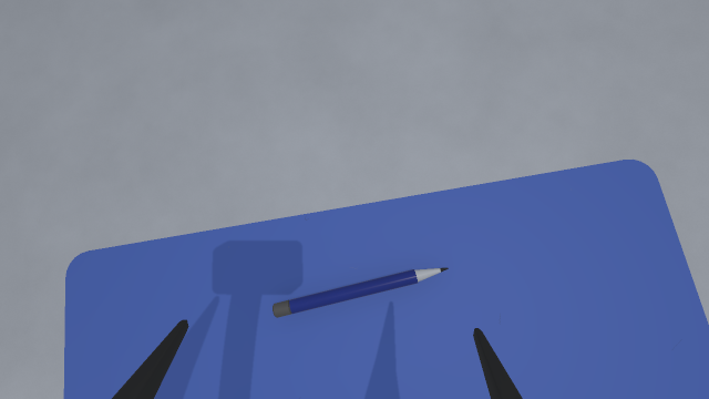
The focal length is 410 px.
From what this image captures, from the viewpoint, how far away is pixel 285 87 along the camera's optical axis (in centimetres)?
30.3

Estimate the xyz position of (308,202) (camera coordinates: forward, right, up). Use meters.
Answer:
(0.281, -0.032, -0.002)

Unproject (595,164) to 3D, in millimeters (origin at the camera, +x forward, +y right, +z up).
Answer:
(271, 161, 23)

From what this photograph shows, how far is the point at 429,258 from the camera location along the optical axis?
26.6cm

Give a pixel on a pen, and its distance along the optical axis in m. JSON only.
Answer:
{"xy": [352, 292], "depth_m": 0.256}

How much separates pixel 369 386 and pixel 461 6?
10.91 inches

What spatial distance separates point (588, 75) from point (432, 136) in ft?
0.389

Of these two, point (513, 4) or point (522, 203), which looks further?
point (513, 4)

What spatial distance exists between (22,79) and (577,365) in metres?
0.451

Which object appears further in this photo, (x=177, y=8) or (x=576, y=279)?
(x=177, y=8)

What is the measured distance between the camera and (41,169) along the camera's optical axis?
304 millimetres

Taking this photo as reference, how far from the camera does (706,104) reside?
0.275 meters

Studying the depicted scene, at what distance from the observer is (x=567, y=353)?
0.247m

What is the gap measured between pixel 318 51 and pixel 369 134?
78mm

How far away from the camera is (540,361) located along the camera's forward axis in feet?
0.810

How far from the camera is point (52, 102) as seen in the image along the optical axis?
31.6 cm

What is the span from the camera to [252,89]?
1.000 ft

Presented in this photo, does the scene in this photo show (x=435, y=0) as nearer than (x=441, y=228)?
No
